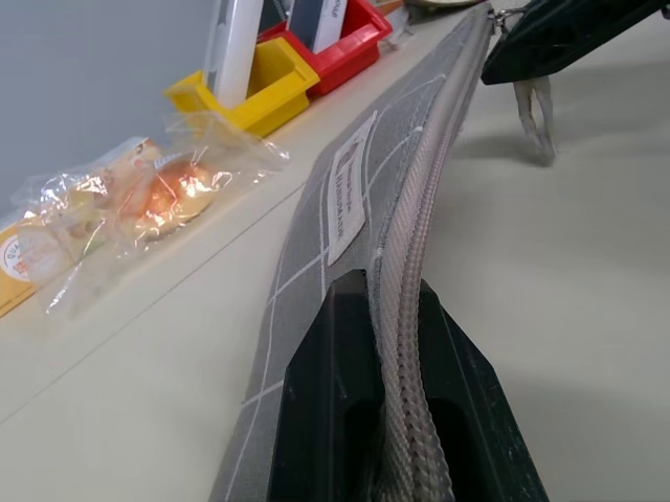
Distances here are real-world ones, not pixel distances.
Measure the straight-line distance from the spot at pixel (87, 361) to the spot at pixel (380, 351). About 24 cm
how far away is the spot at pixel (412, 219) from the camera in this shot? About 8 cm
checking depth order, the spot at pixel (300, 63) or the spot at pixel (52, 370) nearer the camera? The spot at pixel (52, 370)
